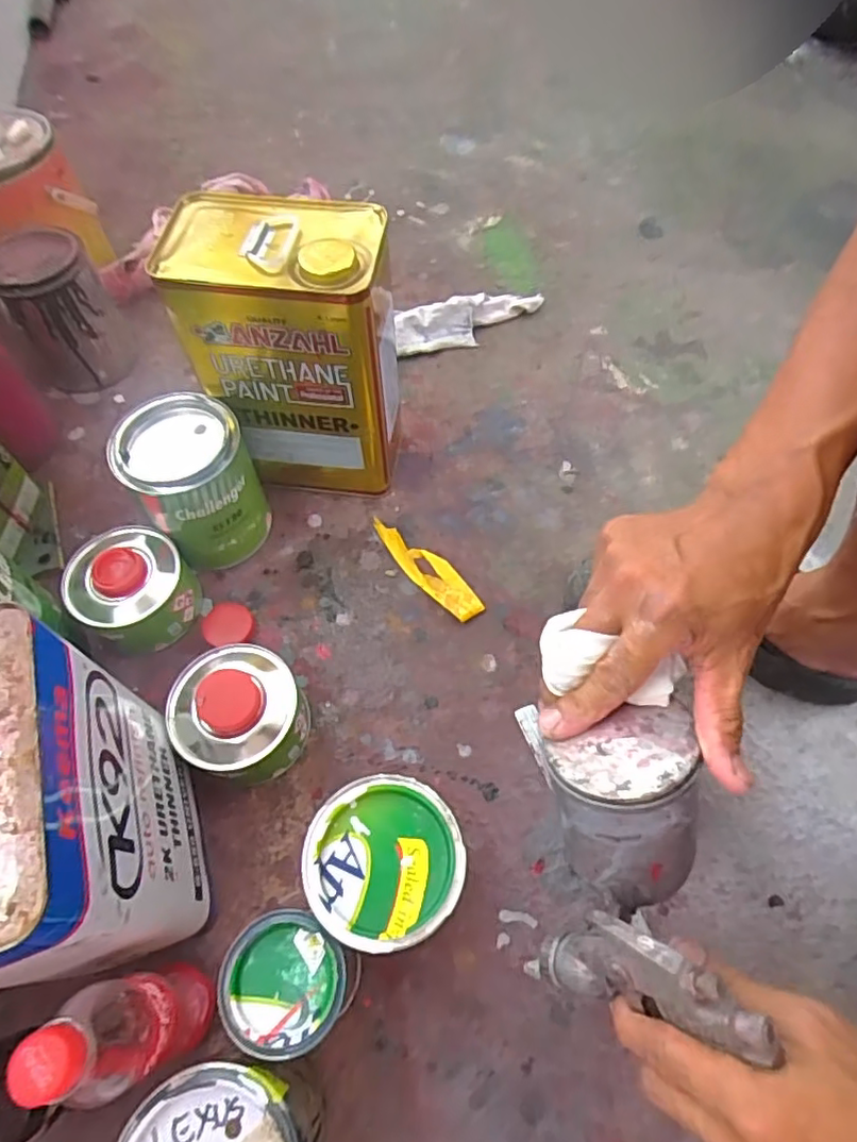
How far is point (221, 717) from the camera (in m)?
0.480
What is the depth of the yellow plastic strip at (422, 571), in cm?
63.0
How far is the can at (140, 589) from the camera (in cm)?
58.8
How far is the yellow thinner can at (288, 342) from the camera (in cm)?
60.2
